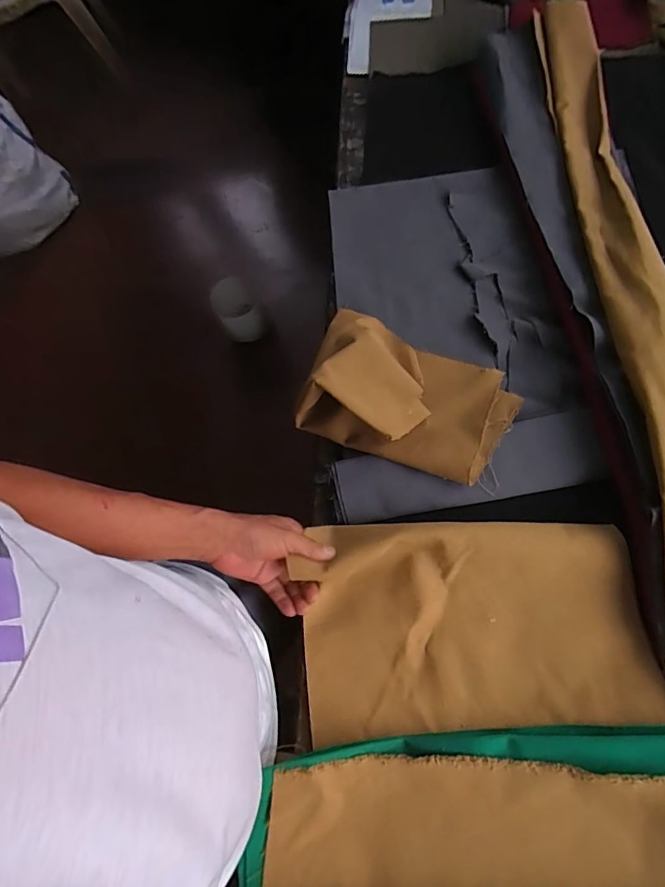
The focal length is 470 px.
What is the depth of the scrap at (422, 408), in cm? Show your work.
Opposite edges: (313, 365), (502, 438)
Real size ≈ 23.8 cm
Size in the image = √((502 - 313)² + (438 - 365)²) = 203 px
Distance from the camera = focal length × real size / size in the image = 470 × 23.8 / 203 = 55.1 cm
